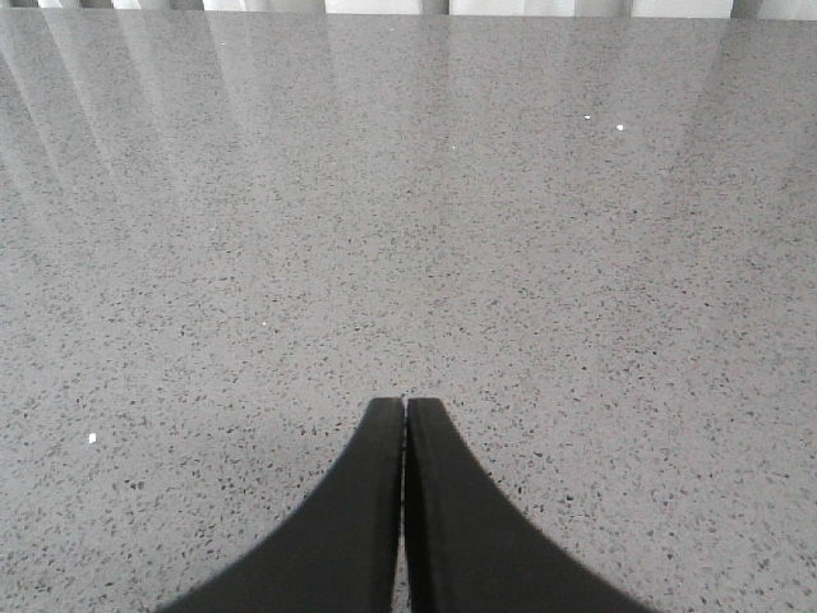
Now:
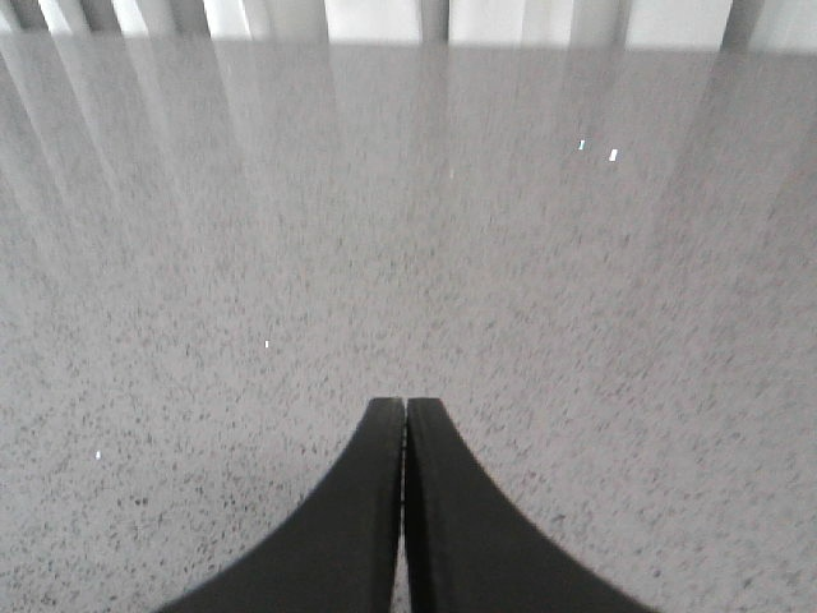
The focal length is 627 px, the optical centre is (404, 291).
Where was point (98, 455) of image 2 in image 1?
[92, 438]
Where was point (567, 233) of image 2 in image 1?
[573, 207]
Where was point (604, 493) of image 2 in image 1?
[613, 473]
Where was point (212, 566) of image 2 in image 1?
[211, 551]
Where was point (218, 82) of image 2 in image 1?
[213, 56]
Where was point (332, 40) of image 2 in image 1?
[330, 9]
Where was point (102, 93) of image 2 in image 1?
[94, 68]
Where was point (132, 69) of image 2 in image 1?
[123, 43]
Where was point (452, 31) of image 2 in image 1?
[453, 3]
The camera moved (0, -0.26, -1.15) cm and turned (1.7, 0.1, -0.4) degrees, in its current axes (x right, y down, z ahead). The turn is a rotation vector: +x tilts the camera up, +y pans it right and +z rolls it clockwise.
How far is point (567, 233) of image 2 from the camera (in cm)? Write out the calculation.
Same point in image 1: (573, 207)
Lens distortion: small
With the camera's turn undone = (573, 207) rotated by (-1.7, -0.1, 0.4) degrees = (572, 227)
Disparity in y = 227 - 233 = -6 px, too small to triangulate
Estimated depth: about 44.1 cm
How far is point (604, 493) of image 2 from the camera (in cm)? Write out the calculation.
Same point in image 1: (613, 473)
Lens distortion: small
With the camera's turn undone = (613, 473) rotated by (-1.7, -0.1, 0.4) degrees = (612, 495)
Disparity in x = 612 - 604 = 8 px, too small to triangulate
Estimated depth: about 29.6 cm
